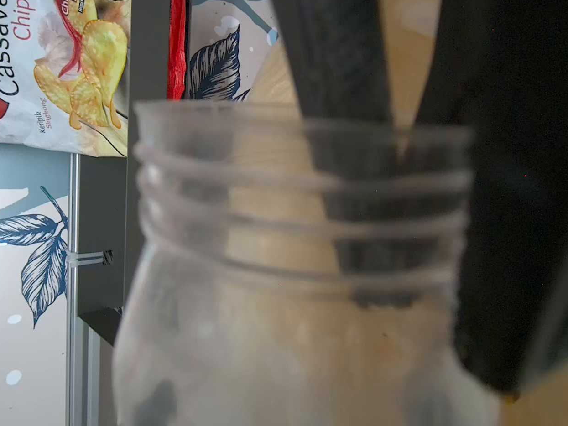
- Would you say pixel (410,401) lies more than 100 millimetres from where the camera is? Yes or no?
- no
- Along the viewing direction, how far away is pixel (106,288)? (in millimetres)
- Its depth is about 386 millimetres.
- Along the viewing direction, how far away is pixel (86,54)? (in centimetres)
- It's about 29.9 centimetres away.
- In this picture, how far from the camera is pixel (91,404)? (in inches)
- The depth is 15.5 inches.
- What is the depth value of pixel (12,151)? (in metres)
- I'd estimate 0.373 metres.
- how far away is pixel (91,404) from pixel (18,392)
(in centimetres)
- My estimate is 9.3 centimetres.
